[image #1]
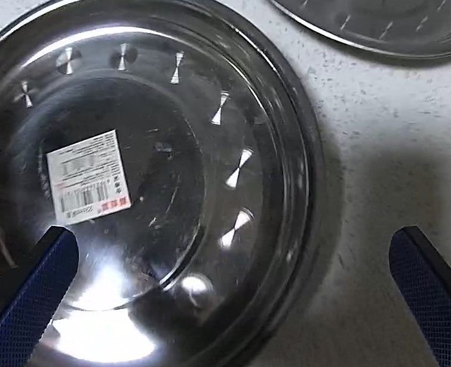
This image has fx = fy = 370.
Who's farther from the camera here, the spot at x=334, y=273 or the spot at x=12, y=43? spot at x=12, y=43
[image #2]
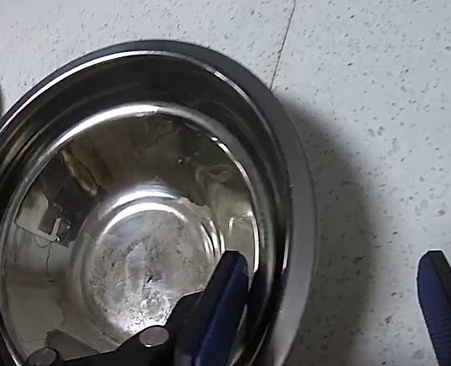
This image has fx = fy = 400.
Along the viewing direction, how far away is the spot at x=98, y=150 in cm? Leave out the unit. 19.7
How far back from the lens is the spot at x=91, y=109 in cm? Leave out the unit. 19.4
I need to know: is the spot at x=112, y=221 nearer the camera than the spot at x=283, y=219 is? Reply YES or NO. NO
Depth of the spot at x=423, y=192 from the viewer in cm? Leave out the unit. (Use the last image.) 16.4
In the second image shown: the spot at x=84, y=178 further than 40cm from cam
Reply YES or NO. NO
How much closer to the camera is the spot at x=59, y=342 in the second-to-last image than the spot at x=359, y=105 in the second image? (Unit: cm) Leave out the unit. 4.3
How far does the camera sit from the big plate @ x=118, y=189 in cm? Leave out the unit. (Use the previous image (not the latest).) 17.1
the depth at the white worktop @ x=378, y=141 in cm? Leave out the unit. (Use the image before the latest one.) 16.8
